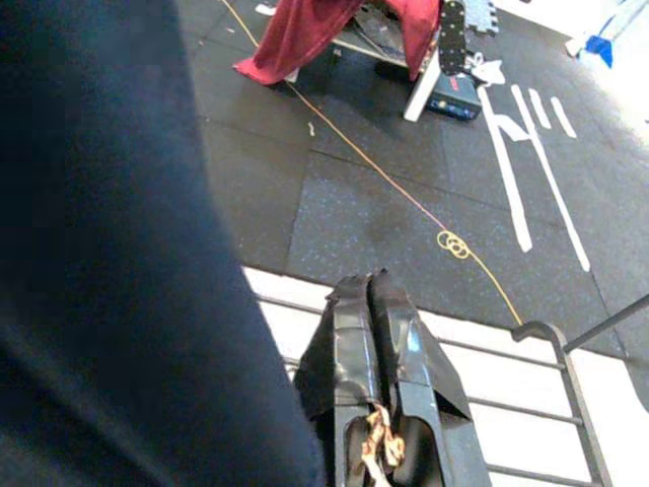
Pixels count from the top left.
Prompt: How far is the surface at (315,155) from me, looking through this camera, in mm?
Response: Somewhere near 1203 mm.

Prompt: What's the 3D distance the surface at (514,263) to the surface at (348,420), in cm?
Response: My estimate is 121.7 cm.

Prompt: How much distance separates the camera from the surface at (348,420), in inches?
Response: Around 2.4 in.

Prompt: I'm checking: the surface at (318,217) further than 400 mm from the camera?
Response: yes

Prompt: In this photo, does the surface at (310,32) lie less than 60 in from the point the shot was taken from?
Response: yes

